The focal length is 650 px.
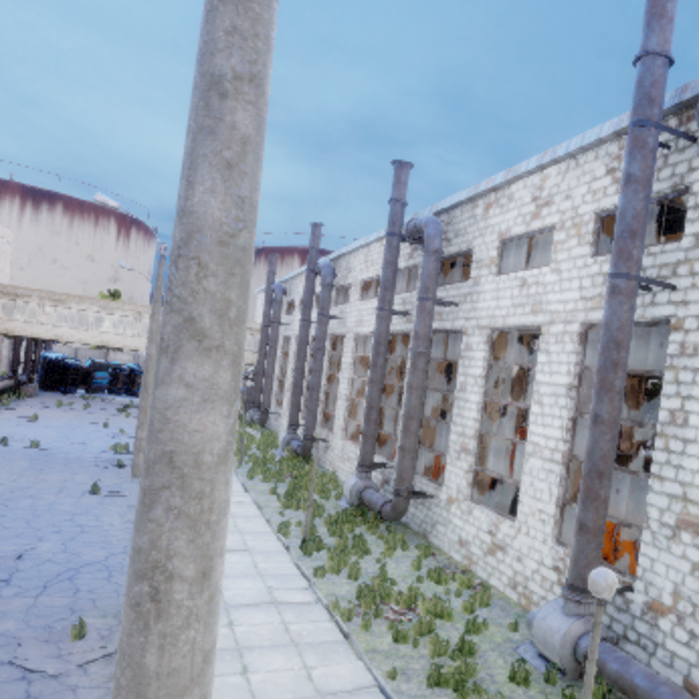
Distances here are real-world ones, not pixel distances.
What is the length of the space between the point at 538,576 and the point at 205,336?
44.6 feet

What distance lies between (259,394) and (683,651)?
42.1 metres

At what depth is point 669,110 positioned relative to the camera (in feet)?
39.8

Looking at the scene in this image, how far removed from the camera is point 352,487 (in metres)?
23.9

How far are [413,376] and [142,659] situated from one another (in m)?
17.8

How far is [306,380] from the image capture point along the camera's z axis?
4013cm

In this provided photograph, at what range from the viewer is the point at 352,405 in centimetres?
3218

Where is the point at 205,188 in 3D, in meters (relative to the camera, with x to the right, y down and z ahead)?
(-0.58, -0.67, 2.98)

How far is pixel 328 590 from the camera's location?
49.2 ft

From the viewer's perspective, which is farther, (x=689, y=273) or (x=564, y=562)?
(x=564, y=562)

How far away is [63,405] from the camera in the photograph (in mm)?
48683

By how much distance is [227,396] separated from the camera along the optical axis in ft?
9.88

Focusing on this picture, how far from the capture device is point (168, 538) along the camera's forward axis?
2.91 m

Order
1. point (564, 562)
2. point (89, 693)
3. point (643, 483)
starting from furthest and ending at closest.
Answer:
point (643, 483) → point (564, 562) → point (89, 693)

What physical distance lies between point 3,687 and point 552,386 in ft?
38.4

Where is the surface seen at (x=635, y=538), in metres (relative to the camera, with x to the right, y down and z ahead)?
(7.66, 5.08, 15.94)

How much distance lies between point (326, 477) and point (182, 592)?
2772 cm

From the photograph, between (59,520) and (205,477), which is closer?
(205,477)

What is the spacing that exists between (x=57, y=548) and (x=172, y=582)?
51.5 feet

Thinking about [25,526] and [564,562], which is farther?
[25,526]

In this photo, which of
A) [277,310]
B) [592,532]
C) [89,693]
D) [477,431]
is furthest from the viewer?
[277,310]

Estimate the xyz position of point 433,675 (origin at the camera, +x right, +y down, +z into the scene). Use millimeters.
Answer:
(1464, 5706, 10734)

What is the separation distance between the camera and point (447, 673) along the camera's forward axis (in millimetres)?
10441
